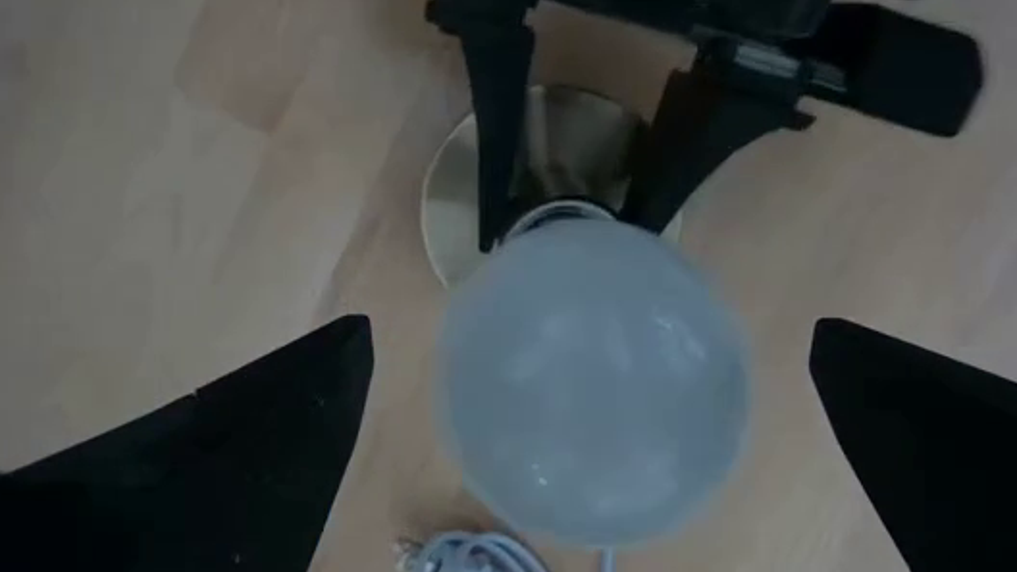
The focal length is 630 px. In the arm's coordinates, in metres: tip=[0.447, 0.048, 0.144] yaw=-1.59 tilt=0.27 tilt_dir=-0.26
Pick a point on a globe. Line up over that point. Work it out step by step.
Globe: pixel (594, 374)
Where the gripper would land: (589, 340)
Gap right in the image ≈ -0.001 m
Gap up in the image ≈ -0.004 m
Image right, in the arm's axes = (cos(yaw), sin(yaw)) = (cos(-1.59), sin(-1.59)) = (-0.019, -1.000)
Image up, in the arm's axes = (-sin(yaw), cos(yaw)) = (1.000, -0.019)
Move = gap right × image right + gap up × image up = -0.001 × (-0.019, -1.000) + (-0.004) × (1.000, -0.019) = (-0.004, 0.001) m
New position = tip + move = (0.447, 0.048) + (-0.004, 0.001) = (0.443, 0.049) m
Distance to move = √((-0.004)² + 0.001²) = 0.004 m
Lined up before the move (within 0.02 m)? 0.004 < 0.02, so yes
